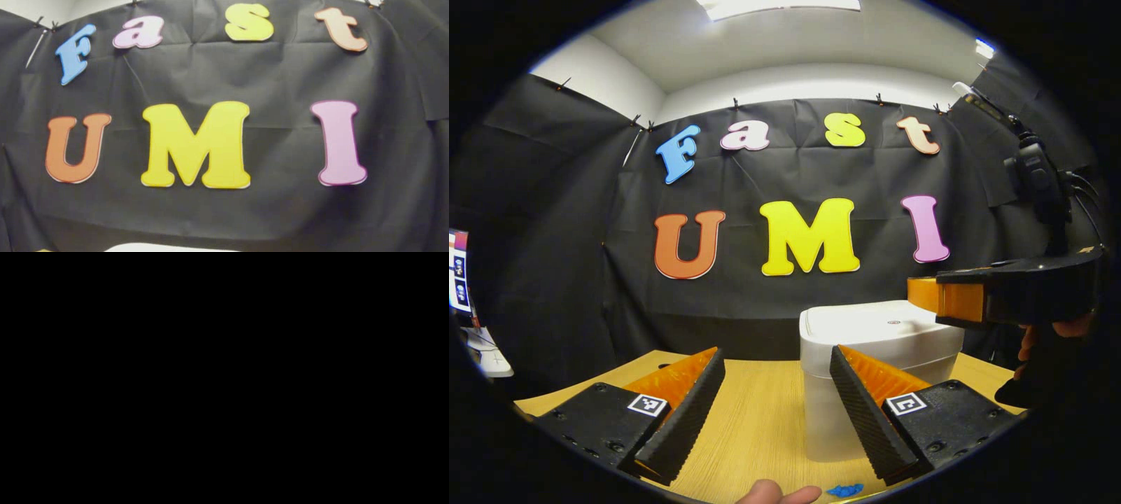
camera depth of point (x=360, y=244): 56.9 centimeters.
camera depth of point (x=318, y=136): 68.0 centimeters.
camera depth of point (x=98, y=28): 92.8 centimeters.
camera depth of point (x=292, y=117): 71.5 centimeters.
camera depth of point (x=261, y=162): 68.5 centimeters.
camera depth of point (x=256, y=206): 64.4 centimeters.
point (x=73, y=122) camera range: 77.9 centimeters.
